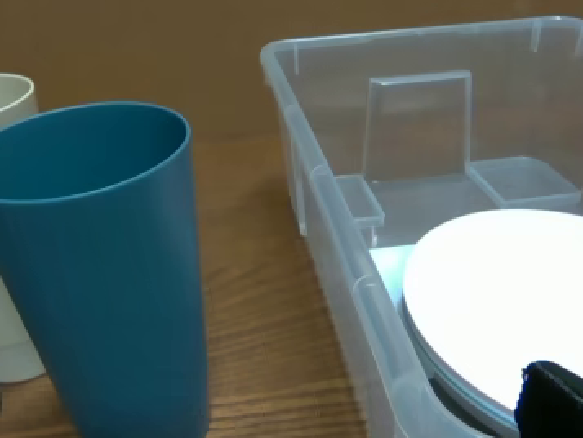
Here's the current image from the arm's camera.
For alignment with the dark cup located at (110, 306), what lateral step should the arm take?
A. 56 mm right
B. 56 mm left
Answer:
B
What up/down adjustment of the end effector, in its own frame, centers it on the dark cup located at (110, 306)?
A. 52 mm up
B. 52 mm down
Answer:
B
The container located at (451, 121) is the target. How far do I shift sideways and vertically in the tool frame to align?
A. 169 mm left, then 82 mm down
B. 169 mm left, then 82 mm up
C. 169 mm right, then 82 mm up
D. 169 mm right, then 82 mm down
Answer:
D
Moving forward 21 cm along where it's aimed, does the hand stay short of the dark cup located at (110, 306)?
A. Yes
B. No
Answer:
B
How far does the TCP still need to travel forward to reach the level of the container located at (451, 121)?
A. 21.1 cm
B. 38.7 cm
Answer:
B
